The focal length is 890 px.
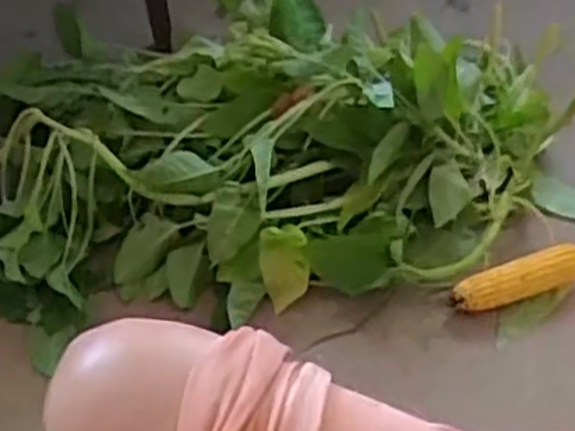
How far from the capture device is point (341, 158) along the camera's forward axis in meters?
1.164

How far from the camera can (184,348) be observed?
1.542 feet

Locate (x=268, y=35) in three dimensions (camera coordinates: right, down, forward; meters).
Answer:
(-0.025, -0.230, 1.159)

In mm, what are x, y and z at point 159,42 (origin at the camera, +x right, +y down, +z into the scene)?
(-207, -278, 1447)

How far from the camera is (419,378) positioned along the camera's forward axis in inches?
39.43

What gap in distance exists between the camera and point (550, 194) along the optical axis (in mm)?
1301

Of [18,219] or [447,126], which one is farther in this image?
[447,126]

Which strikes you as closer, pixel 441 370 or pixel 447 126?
pixel 441 370

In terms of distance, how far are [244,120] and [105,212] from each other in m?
0.218

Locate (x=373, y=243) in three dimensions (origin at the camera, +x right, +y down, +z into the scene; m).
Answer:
(0.104, 0.035, 1.089)

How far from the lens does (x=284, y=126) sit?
1.125 metres

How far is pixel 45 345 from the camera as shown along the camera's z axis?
1055 millimetres

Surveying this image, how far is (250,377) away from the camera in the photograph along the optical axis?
1.460 ft

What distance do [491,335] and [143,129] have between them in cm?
49.8

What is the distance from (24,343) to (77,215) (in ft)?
0.562

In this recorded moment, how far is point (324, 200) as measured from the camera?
3.759 ft

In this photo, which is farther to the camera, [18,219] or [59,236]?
[59,236]

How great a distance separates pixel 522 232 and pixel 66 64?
2.295 ft

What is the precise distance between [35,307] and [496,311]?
1.848ft

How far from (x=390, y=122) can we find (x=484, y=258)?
213mm

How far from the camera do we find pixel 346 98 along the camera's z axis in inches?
45.59
